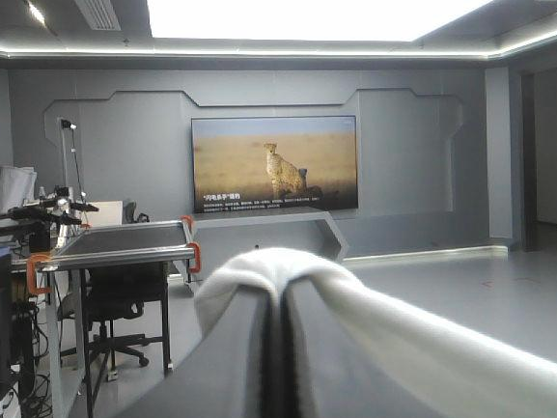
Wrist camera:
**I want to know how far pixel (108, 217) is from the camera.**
281cm

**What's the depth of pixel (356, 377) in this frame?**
7cm

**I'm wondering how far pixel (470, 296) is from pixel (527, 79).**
229cm

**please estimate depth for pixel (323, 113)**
423cm

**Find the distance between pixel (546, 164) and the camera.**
456cm

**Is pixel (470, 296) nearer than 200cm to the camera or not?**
no

